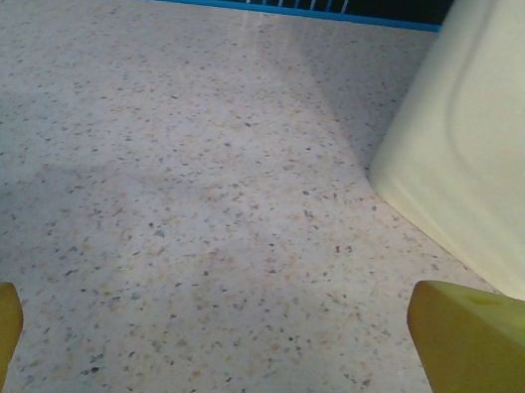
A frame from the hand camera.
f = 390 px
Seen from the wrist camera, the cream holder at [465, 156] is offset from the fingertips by 0.120 m right.
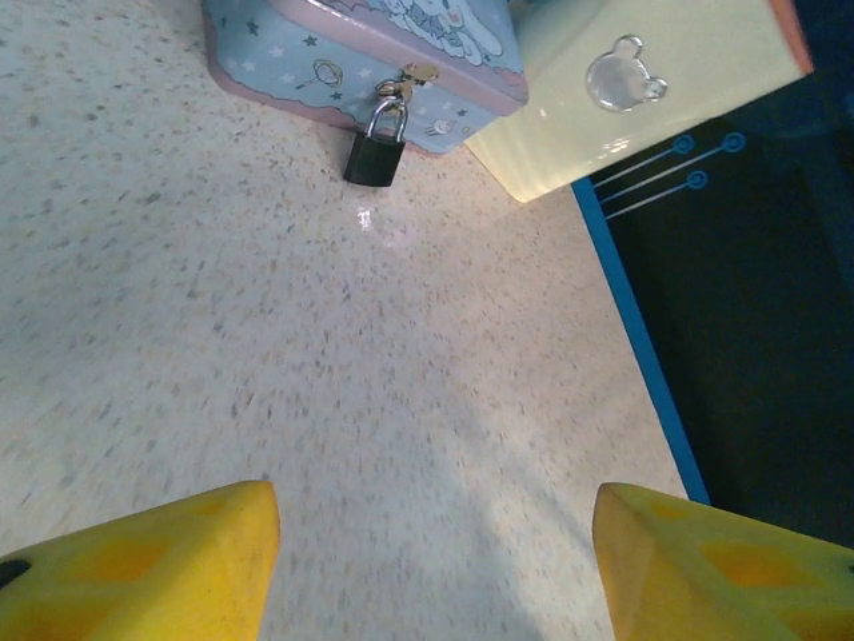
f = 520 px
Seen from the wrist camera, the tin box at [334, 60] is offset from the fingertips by 0.050 m left.
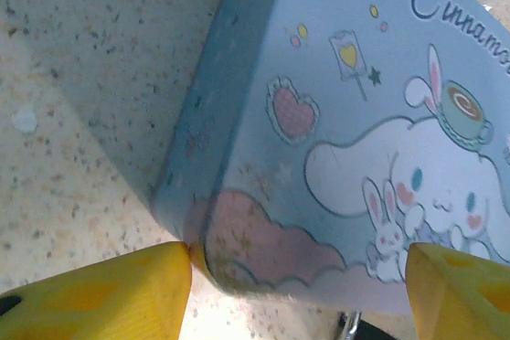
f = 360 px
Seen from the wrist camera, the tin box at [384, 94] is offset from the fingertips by 0.029 m right.
